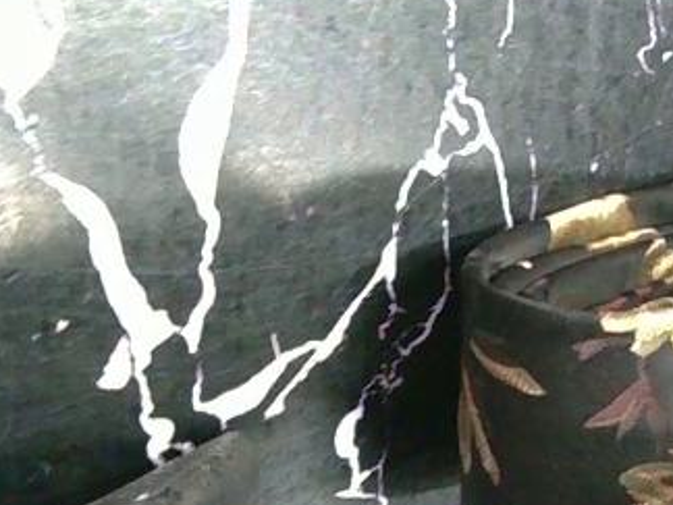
Between pixel (514, 9) and pixel (154, 173), the one more in the foreground is pixel (154, 173).
Pixel (381, 100) lies at roughly 15 cm from the camera.
A string stretched from pixel (642, 258) to pixel (424, 171) would measure 5 cm.
The distance from the camera to pixel (424, 171) is 16 cm.
The camera is separated from pixel (345, 449) by 17 cm.
